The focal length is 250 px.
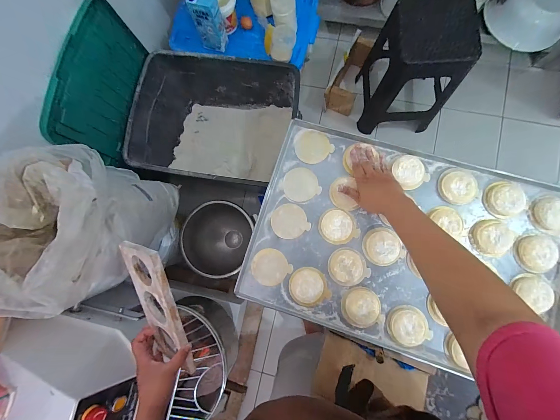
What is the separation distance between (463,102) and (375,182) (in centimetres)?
130.1

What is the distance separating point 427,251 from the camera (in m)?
0.383

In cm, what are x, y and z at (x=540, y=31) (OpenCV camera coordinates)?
(123.3, -84.5, 116.1)

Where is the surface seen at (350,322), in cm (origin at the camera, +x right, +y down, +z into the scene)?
(14.2, 22.7, 49.3)

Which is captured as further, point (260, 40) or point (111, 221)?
point (260, 40)

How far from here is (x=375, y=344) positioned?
48.8 centimetres

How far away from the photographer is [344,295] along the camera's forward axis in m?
0.506

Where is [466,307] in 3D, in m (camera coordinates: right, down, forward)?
(0.246, 0.128, 0.324)

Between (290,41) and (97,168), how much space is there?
82.1cm

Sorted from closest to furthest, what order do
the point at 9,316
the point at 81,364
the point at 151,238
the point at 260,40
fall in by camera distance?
1. the point at 9,316
2. the point at 81,364
3. the point at 151,238
4. the point at 260,40

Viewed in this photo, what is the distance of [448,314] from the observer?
33.9 centimetres

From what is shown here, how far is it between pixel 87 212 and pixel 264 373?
1.075 meters

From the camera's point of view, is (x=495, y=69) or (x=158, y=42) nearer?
(x=158, y=42)

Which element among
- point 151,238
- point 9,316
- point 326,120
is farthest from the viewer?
point 326,120

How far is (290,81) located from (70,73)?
0.770 meters

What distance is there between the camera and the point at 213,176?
937mm

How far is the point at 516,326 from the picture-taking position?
25.4 centimetres

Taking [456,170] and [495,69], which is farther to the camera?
[495,69]

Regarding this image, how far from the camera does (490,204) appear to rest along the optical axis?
0.500 meters

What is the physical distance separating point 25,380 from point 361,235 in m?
0.727

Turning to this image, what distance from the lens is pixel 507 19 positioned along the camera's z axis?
1166 millimetres

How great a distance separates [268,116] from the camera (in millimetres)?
1259

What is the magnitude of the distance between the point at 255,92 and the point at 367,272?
102.0cm
